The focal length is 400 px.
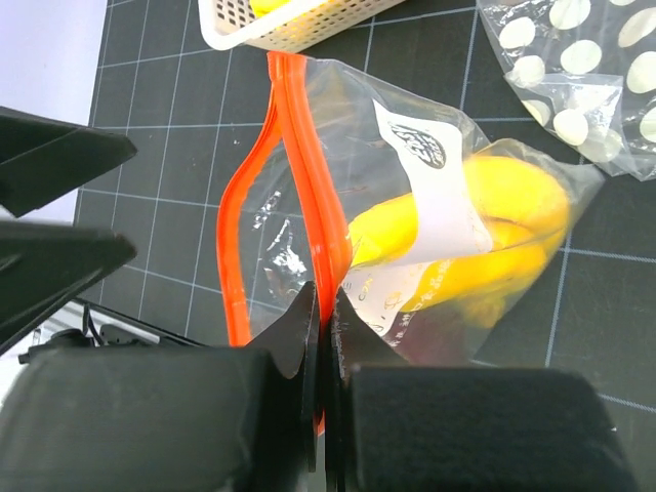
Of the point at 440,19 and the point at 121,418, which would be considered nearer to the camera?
the point at 121,418

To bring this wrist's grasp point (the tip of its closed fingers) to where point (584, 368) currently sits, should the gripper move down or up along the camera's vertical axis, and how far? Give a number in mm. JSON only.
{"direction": "down", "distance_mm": 78}

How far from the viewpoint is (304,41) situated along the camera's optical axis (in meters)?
0.444

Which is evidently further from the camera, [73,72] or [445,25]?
[73,72]

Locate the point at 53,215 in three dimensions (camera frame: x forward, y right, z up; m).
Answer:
(0.717, -0.498, 0.054)

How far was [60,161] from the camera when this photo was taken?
21.1 centimetres

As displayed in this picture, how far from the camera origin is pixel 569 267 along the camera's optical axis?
32.1cm

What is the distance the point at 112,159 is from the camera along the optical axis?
8.70 inches

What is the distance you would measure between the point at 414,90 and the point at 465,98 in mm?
53

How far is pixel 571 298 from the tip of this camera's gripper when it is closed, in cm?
26.1

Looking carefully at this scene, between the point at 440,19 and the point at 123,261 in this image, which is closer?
the point at 123,261

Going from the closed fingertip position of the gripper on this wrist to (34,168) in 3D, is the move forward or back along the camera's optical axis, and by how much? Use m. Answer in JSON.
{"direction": "forward", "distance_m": 0.058}

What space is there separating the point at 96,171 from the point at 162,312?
383mm

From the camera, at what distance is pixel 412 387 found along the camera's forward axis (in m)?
0.035

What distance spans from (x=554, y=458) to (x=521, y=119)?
14.67 inches

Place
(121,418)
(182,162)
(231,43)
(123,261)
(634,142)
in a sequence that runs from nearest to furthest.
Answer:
(121,418), (123,261), (634,142), (231,43), (182,162)

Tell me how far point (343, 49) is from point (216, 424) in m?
0.470

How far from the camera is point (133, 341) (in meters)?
0.564

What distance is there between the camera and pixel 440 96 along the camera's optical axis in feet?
1.263

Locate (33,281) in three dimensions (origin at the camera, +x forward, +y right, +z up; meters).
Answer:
(0.139, -0.104, -0.013)

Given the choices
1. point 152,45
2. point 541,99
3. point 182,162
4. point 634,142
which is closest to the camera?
point 634,142

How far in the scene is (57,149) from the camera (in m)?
0.207

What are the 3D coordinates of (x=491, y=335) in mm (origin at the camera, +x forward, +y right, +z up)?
(347, 141, -78)

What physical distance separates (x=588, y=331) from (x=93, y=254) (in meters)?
0.340

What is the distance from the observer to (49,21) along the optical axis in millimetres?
666

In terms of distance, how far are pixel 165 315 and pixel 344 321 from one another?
516mm

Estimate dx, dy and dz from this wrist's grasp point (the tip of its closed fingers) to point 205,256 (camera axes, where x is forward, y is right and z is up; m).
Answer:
(0.379, -0.160, 0.003)
